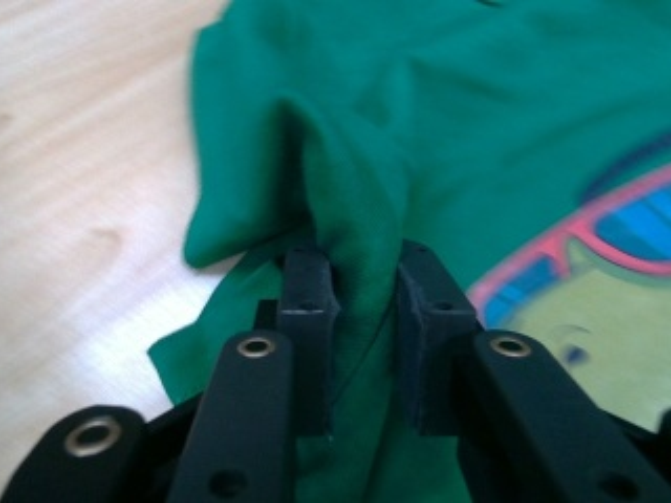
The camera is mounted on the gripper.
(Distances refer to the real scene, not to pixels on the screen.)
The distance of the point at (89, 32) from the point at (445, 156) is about 0.136 m.
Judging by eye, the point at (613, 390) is 0.102 m from the camera.
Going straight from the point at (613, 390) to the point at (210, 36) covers 0.151 m.
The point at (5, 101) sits 0.148 m from the camera.
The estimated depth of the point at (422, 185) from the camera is 0.107 m.
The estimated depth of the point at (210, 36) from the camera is 0.148 m.
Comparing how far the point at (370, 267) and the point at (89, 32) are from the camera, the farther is the point at (89, 32).
